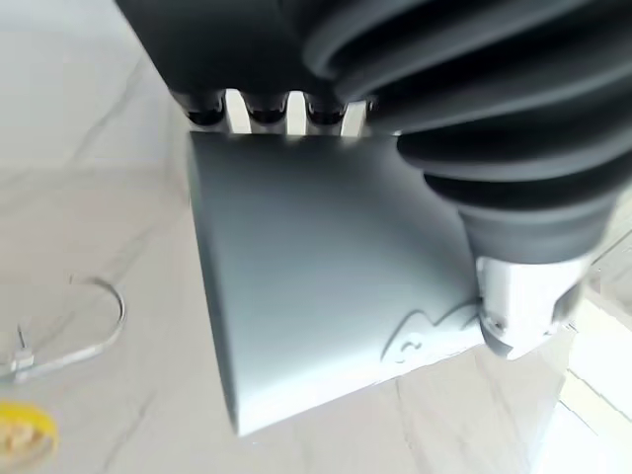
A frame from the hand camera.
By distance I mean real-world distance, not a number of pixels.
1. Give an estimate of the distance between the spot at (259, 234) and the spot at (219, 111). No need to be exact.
6 cm or so.
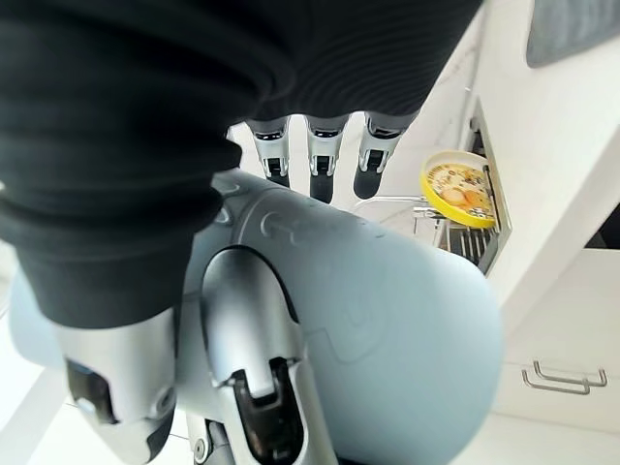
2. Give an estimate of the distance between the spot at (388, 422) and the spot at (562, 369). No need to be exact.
80 cm or so.
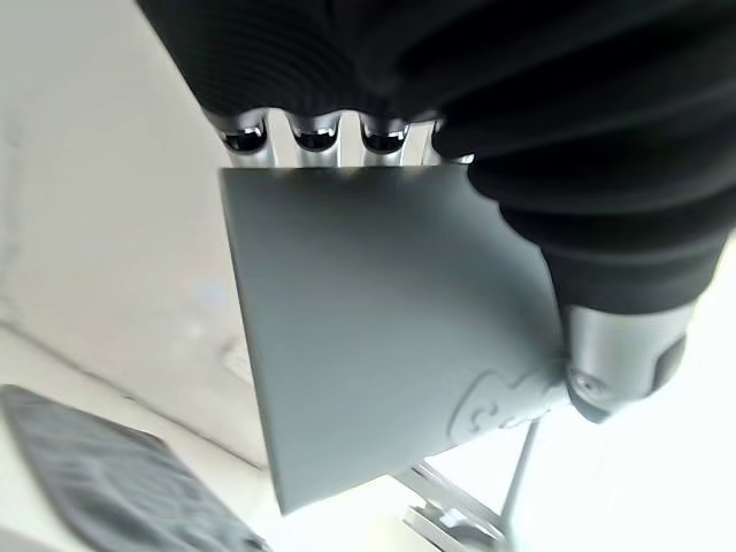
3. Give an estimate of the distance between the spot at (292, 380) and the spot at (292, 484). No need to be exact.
2 cm or so.
